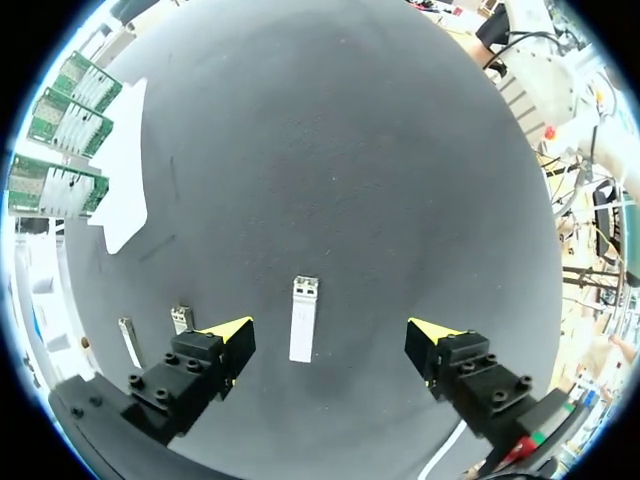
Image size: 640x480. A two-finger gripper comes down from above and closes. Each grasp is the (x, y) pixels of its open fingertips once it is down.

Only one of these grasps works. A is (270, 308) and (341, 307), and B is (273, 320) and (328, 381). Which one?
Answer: A

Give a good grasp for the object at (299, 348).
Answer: [[261, 298], [348, 334]]

